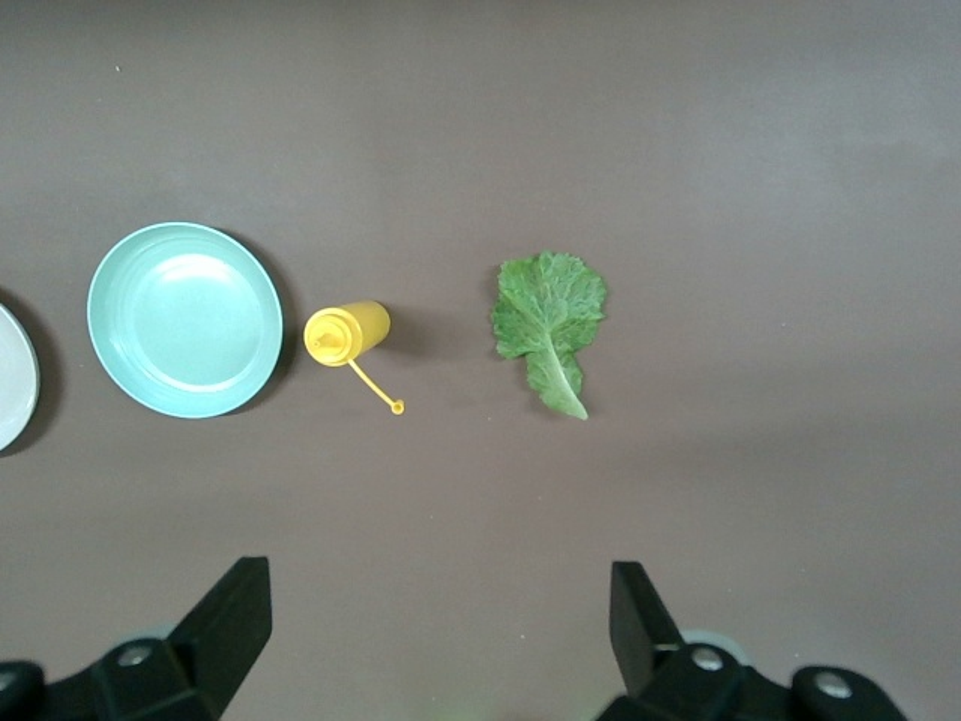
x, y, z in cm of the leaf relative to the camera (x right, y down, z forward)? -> [6.5, -5.5, 58.5]
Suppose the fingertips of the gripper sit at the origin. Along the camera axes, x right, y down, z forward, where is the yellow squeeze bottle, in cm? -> [-10.4, -8.3, 29.4]
